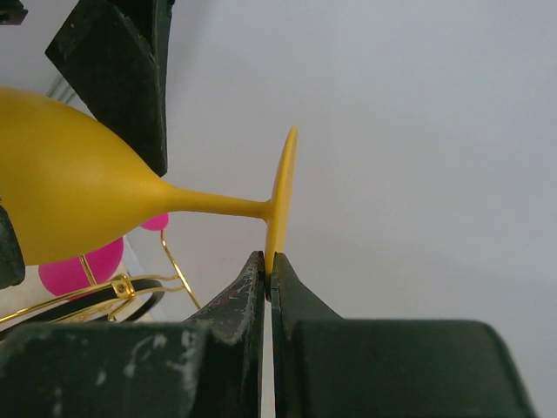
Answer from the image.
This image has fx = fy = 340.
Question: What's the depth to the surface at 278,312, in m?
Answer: Along the camera's viewing axis, the surface at 278,312 is 0.085 m out.

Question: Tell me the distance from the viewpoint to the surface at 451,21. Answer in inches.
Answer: The surface at 451,21 sits 18.9 in from the camera.

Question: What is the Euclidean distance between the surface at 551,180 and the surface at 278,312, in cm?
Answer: The surface at 551,180 and the surface at 278,312 are 50.0 cm apart.

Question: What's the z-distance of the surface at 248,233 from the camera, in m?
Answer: The range from the camera to the surface at 248,233 is 0.614 m.

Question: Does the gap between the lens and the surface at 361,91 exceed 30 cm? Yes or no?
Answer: yes

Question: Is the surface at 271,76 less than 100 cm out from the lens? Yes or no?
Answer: yes

